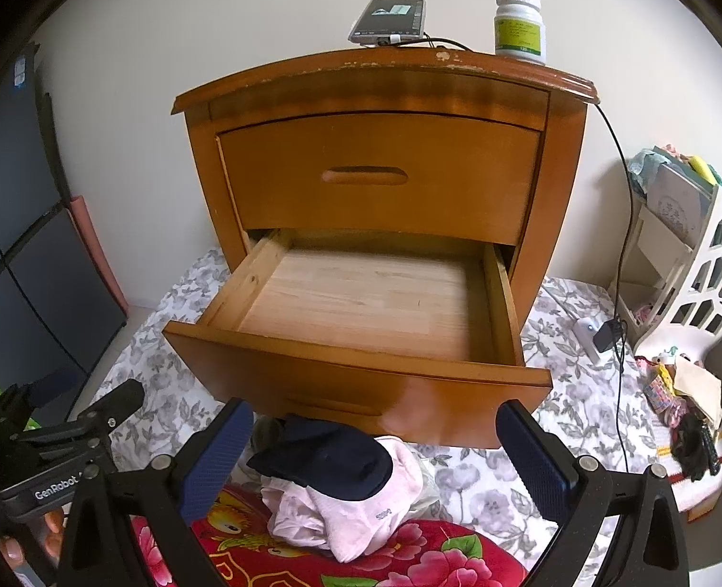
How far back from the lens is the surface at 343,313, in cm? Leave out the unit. 40
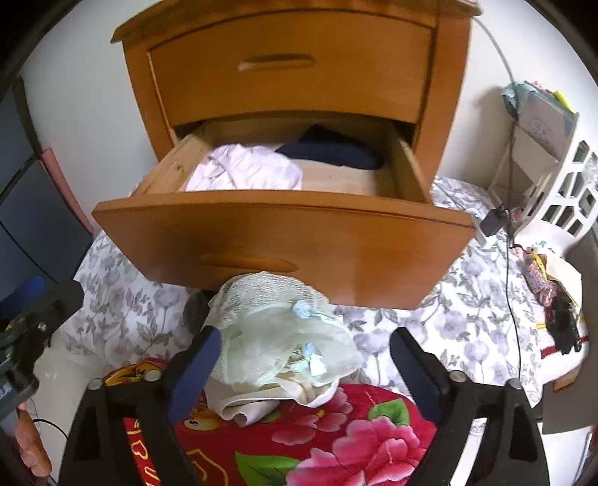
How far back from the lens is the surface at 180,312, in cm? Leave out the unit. 39
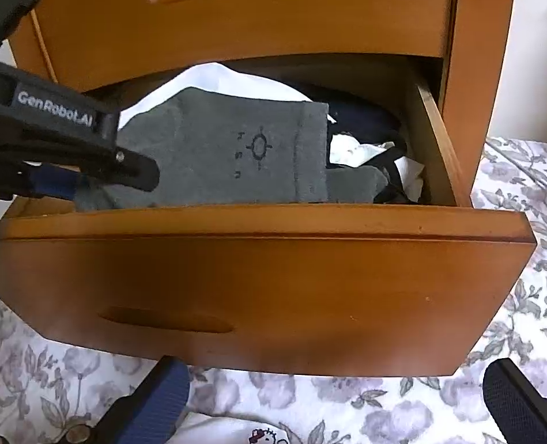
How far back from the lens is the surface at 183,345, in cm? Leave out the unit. 23
